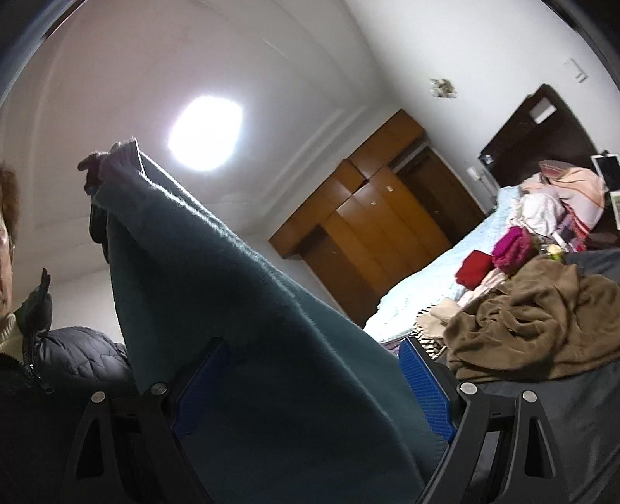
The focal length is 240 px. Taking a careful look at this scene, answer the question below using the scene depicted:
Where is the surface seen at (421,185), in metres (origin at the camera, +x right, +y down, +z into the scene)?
(1.887, -1.518, 3.653)

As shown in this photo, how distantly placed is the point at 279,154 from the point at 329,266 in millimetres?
1933

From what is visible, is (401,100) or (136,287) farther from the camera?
(401,100)

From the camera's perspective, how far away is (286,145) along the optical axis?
2.707 metres

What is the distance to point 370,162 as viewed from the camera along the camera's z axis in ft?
10.822

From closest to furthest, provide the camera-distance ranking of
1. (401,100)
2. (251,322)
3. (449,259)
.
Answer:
(251,322) → (449,259) → (401,100)

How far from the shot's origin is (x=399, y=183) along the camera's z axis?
3.295 m

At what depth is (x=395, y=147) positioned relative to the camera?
10.261 ft

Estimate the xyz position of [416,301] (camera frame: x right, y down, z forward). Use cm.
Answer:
(77.3, 22.2, 166.1)

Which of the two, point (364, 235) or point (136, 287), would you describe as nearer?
point (136, 287)

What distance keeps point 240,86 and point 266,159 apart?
3.872 ft

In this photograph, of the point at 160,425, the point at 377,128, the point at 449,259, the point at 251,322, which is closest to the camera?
the point at 160,425

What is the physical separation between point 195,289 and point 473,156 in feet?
9.910

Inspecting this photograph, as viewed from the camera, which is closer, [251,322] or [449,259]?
[251,322]

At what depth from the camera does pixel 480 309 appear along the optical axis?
503mm

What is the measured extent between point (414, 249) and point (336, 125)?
2.141 meters

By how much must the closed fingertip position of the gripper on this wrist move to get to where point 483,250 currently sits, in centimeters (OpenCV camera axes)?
(114.5, -18.0, 117.1)

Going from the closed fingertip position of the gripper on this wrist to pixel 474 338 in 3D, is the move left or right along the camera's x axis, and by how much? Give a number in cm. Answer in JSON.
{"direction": "right", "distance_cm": 34.2}

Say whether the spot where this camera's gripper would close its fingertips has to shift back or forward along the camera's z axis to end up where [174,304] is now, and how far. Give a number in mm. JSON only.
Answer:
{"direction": "back", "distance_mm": 27}

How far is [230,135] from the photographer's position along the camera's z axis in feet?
6.619

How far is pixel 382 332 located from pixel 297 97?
2426mm

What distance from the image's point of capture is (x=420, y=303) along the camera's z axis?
62.25 inches

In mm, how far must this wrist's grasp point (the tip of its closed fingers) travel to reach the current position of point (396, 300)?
2009

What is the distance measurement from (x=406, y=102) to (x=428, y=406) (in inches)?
136.84

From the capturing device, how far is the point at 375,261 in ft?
11.461

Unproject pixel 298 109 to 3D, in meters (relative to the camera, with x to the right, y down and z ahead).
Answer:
(-0.176, -1.845, 2.238)

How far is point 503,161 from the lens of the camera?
1455 millimetres
